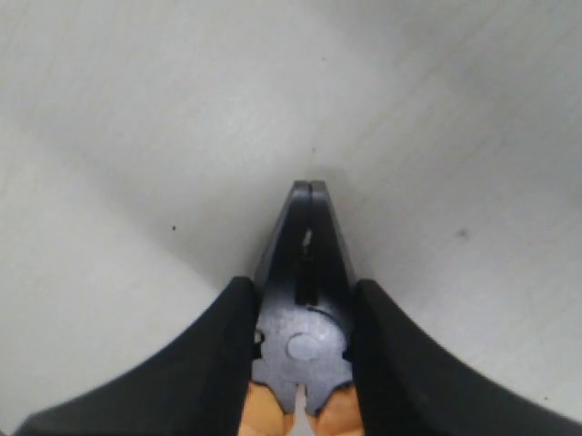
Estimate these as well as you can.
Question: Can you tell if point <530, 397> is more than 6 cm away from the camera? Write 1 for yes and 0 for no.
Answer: 1

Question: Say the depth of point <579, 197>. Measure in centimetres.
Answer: 10.6

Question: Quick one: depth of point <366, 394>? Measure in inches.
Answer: 3.9

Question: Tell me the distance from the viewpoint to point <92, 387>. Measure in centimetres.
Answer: 14.7

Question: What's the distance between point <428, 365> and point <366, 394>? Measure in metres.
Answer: 0.027

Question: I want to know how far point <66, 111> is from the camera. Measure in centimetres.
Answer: 12.0

